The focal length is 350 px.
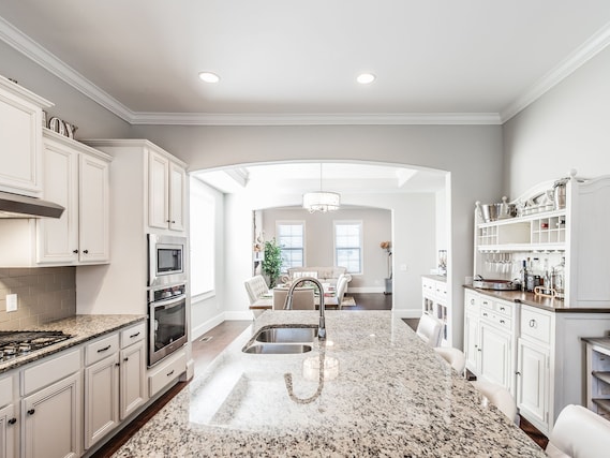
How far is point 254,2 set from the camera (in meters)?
2.08

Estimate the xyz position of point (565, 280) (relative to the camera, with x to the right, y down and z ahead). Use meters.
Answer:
(1.83, 0.36, 2.42)

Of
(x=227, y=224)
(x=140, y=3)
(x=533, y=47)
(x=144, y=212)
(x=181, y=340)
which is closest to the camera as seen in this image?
(x=140, y=3)

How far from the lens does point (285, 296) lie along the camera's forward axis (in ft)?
14.0

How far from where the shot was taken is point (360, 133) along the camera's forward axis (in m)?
3.88

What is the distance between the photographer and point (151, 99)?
3.49 metres

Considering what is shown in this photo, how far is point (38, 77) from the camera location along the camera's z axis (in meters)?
2.66

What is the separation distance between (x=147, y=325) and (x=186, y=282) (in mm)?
757

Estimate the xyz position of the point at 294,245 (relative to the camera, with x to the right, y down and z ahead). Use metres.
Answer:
(-0.31, 0.48, 10.68)

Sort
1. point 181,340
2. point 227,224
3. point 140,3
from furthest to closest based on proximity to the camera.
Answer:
point 227,224, point 181,340, point 140,3

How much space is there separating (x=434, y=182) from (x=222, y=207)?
3898mm

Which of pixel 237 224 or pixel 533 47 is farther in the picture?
pixel 237 224

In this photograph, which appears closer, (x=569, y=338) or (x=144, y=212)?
(x=569, y=338)

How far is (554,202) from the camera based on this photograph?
261cm

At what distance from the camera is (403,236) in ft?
22.8

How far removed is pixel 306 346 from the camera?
1.91 meters

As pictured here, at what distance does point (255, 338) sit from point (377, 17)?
208 centimetres

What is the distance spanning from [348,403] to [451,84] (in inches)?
115

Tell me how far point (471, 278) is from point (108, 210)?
3.58 metres

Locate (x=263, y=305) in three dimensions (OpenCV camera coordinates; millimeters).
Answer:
(-527, 968, 4536)

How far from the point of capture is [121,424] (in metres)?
2.75

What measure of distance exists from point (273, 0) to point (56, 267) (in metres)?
2.44

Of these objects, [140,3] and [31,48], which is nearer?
[140,3]
